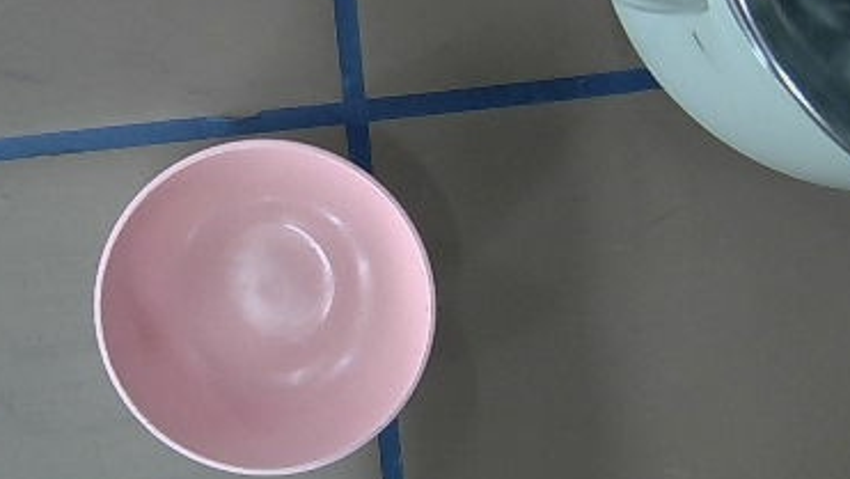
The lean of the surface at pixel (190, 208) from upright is 34°.
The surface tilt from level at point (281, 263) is 2°.
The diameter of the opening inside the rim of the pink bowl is 12 cm.
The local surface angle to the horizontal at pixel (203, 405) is 66°.
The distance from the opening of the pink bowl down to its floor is 5 cm.
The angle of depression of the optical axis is 80°.
